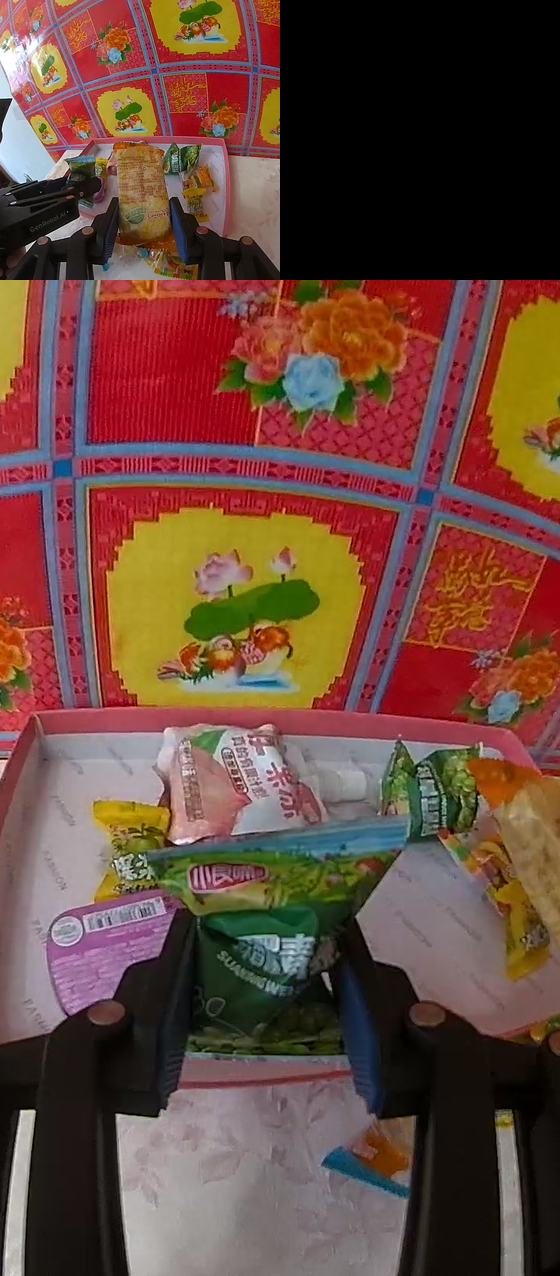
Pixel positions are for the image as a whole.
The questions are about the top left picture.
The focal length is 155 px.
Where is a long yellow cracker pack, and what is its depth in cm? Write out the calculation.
Position in the image: (140, 184)
Edge pixels: (118, 192), (166, 189)
Size in the image = sqrt((166 - 118)^2 + (192 - 189)^2) = 48 px
Physical size: about 3.7 cm
Distance = focal length * physical size / size in the image = 155 * 3.7 / 48 = 11.9 cm
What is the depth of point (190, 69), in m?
0.183
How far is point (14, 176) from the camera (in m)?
1.056
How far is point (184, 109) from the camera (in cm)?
23.3
